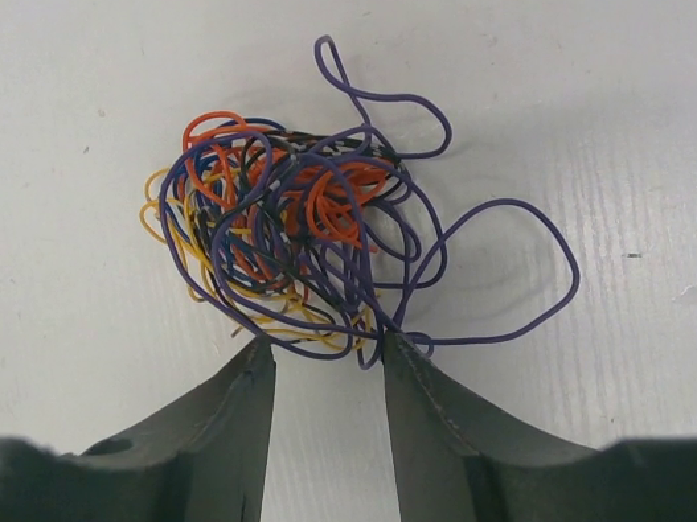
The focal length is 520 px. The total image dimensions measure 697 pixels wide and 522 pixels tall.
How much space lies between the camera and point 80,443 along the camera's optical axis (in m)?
0.228

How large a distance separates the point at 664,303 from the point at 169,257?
0.180m

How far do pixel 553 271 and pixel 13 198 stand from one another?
0.229 meters

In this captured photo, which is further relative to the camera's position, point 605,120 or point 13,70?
point 13,70

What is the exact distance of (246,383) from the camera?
103mm

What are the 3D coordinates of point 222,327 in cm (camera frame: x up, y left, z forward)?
(-2.7, 5.1, 20.5)

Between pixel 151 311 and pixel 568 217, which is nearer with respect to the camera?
pixel 568 217

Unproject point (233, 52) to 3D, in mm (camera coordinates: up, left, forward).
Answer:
(79, 44, 197)

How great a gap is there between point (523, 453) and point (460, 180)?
4.96 inches

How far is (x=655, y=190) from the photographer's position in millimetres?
165

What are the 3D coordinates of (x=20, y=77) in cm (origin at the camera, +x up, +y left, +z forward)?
(8.1, 14.4, 22.3)

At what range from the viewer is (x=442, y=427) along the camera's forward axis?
0.264ft

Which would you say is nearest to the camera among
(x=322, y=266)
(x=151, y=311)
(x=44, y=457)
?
(x=44, y=457)

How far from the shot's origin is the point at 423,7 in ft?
0.587

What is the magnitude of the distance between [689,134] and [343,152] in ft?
0.348

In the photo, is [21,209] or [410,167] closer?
[410,167]

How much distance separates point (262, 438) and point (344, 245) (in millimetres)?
70

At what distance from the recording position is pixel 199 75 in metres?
0.201

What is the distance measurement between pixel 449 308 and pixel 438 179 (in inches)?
1.78

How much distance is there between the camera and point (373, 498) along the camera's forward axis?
0.633 feet

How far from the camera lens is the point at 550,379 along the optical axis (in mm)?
175

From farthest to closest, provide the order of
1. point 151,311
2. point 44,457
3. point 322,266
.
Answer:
point 151,311, point 322,266, point 44,457

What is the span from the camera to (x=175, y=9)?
20.2 centimetres
